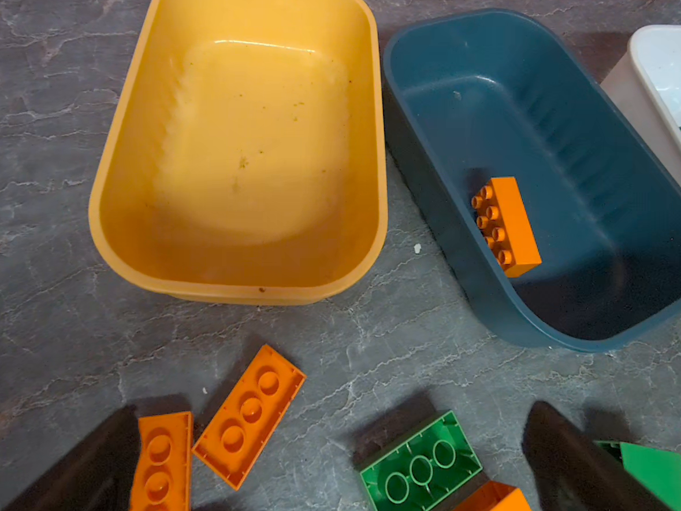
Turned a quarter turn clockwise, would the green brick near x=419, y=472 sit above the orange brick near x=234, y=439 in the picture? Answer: No.
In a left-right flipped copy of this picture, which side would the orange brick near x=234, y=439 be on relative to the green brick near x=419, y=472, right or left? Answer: Right.
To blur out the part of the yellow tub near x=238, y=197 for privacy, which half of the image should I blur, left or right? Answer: Left.
